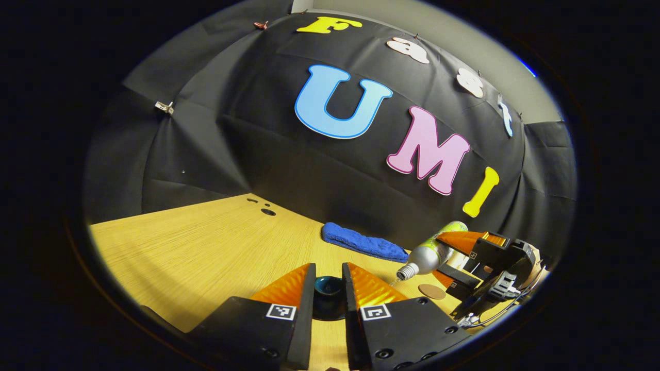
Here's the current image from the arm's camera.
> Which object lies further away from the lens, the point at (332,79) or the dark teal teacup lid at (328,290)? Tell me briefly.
the point at (332,79)
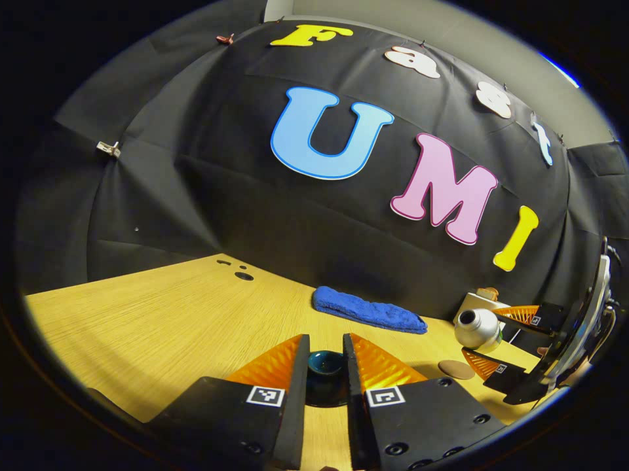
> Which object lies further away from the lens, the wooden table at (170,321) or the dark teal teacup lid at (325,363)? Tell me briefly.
the wooden table
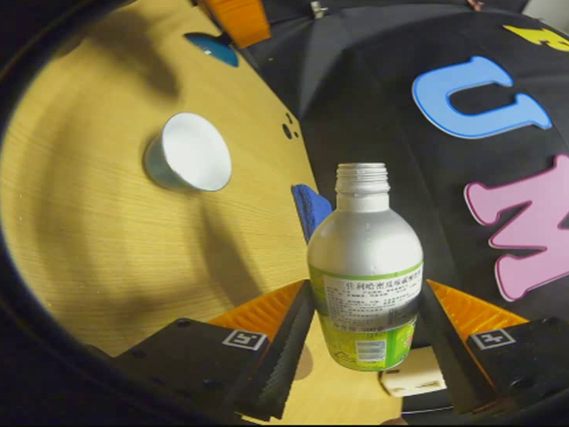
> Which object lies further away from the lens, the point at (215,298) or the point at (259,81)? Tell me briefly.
the point at (259,81)
